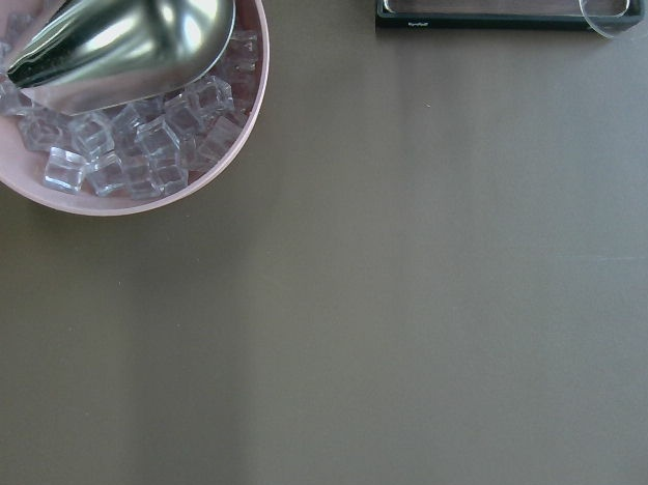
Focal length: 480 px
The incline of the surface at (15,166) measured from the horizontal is 79 deg.
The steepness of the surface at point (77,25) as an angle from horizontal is 18 deg.
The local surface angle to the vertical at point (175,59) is 49 deg.
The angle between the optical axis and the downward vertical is 1 deg.
